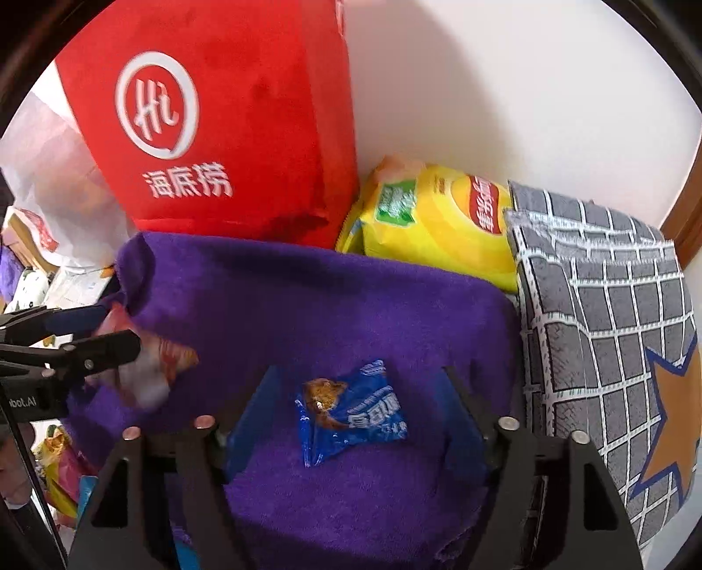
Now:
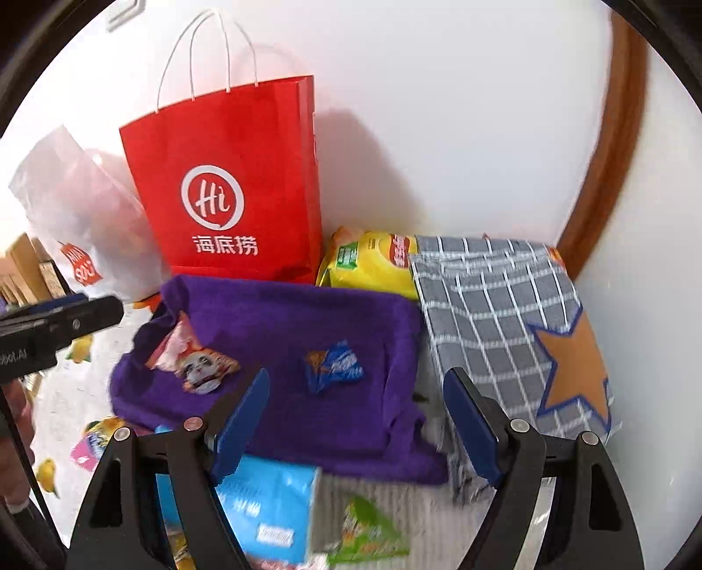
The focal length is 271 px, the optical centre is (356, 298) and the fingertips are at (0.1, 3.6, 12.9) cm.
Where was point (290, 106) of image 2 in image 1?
out of view
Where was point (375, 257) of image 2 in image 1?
[445, 208]
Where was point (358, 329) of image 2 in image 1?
[408, 339]
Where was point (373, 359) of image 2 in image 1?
[428, 409]
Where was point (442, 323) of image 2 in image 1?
[570, 359]
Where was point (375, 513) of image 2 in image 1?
out of view
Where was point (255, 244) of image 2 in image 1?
[225, 177]
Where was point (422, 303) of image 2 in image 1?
[536, 309]
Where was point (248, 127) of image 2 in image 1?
out of view
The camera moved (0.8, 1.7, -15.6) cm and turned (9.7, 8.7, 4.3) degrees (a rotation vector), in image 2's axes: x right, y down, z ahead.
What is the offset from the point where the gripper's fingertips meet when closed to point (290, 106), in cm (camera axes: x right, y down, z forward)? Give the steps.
In image 1: out of view, so can't triangulate
Depth ≈ 18.2 cm
Right of the camera ≈ -5.6 cm
Down from the camera ≈ -16.2 cm
From the fingertips = (right, down, depth) - fingertips = (-5.6, -16.2, 18.2) - (0.1, 3.6, 12.9) = (-5.7, -19.8, 5.3) cm
Is that point where the fingertips would close? no
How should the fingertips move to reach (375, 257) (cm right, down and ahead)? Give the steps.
In image 1: (445, 208)
Lens distortion: too large to triangulate
Depth ≈ 36.1 cm
Right of the camera = (x - centre x) · depth / focal length = (375 - 356) · 36.1 / 271 = 2.5 cm
Down from the camera = (y - centre y) · depth / focal length = (257 - 298) · 36.1 / 271 = -5.5 cm
From the fingertips = (right, down, depth) - fingertips = (2.5, -5.5, 36.1) - (0.1, 3.6, 12.9) = (2.4, -9.1, 23.2) cm
Is that point where the fingertips would close? no
